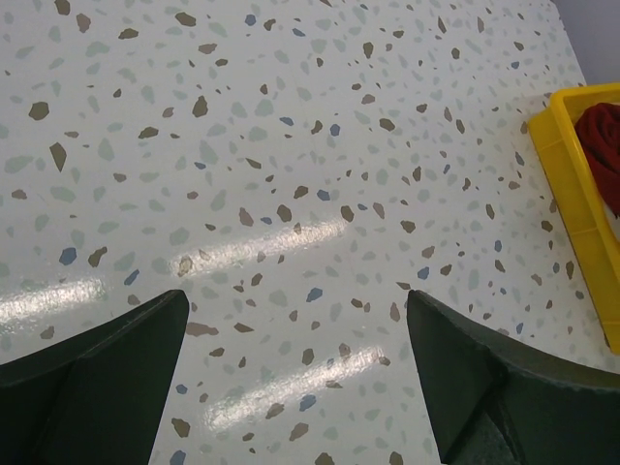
which one closer to camera, the spot at (604, 291) or the spot at (210, 274)?
(A) the spot at (604, 291)
(B) the spot at (210, 274)
(B) the spot at (210, 274)

Where along the depth axis is the spot at (546, 270), counting from the camera?
(A) 215 mm
(B) 327 mm
(C) 498 mm
(D) 141 mm
(C) 498 mm

Estimate, in the real 3D scene, the distance from the spot at (604, 291) to the spot at (121, 352).
(A) 387 mm
(B) 893 mm
(C) 1358 mm
(D) 588 mm
(D) 588 mm

How far does the spot at (518, 72) lie from the point of view of this shot?
(A) 182 mm
(B) 562 mm
(C) 103 mm
(D) 319 mm
(B) 562 mm

Pick the nearer of the spot at (121, 352) and the spot at (227, 55).
(A) the spot at (227, 55)
(B) the spot at (121, 352)
(B) the spot at (121, 352)

What distance is the spot at (460, 108) from the camera at?
(A) 506 mm
(B) 153 mm
(C) 228 mm
(D) 340 mm
(A) 506 mm

